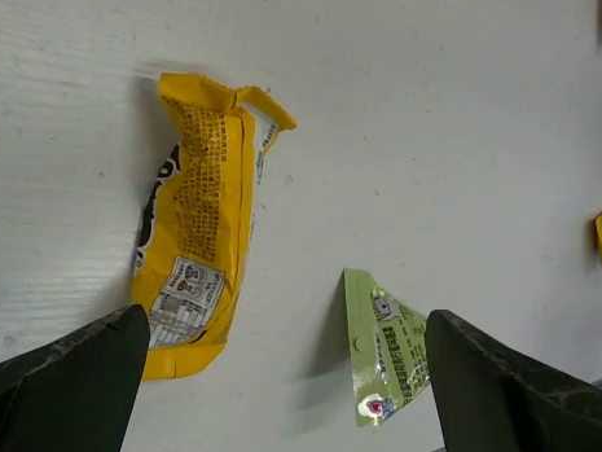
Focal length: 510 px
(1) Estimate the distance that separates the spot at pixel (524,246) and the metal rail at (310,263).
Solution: I can't find the metal rail in this picture.
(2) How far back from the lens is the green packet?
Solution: The camera is 29.0 cm from the green packet.
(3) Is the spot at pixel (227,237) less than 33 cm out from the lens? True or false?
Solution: true
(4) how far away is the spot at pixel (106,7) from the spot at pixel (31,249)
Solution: Around 9.6 cm, point to point.
